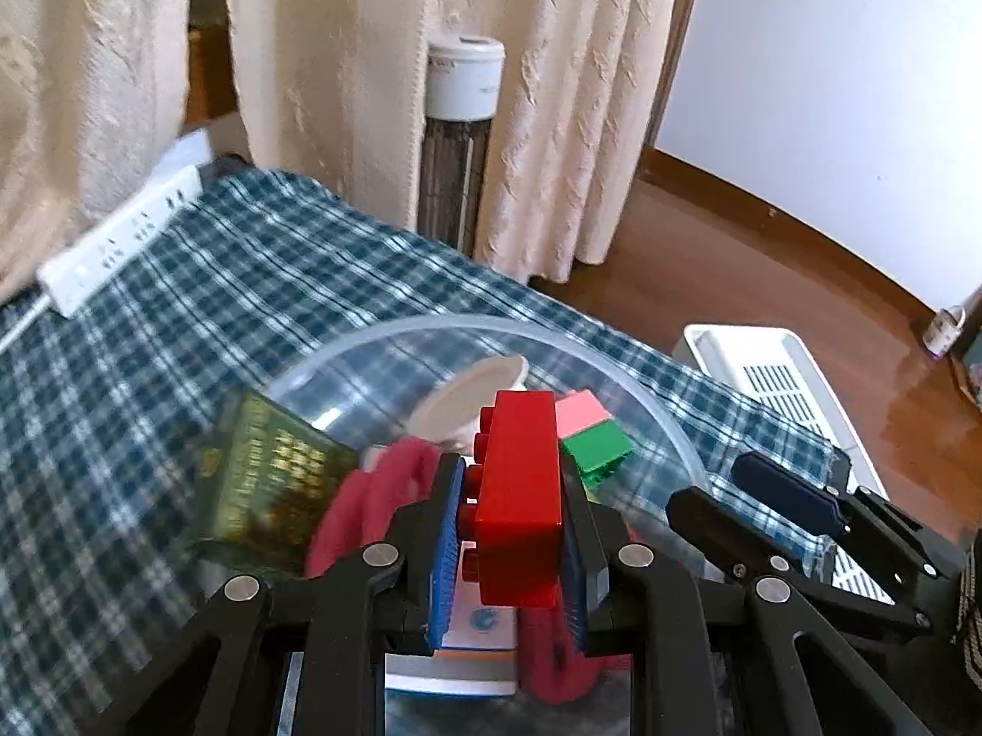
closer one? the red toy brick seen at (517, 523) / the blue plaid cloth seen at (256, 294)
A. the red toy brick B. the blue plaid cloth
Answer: A
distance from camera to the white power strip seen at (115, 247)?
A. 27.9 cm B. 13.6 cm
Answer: A
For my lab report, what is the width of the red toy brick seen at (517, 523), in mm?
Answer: 19 mm
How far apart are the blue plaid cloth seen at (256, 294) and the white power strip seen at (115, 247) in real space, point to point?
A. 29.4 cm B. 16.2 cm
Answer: B
